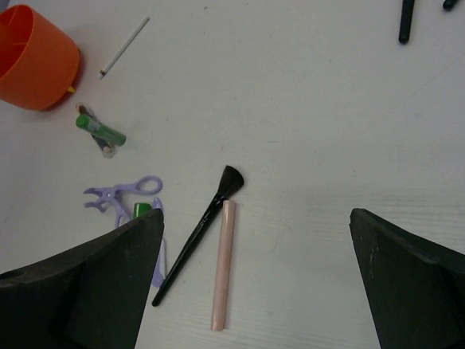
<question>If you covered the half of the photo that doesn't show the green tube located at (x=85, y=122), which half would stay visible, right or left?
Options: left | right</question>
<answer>left</answer>
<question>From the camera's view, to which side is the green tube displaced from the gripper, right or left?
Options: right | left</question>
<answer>left</answer>
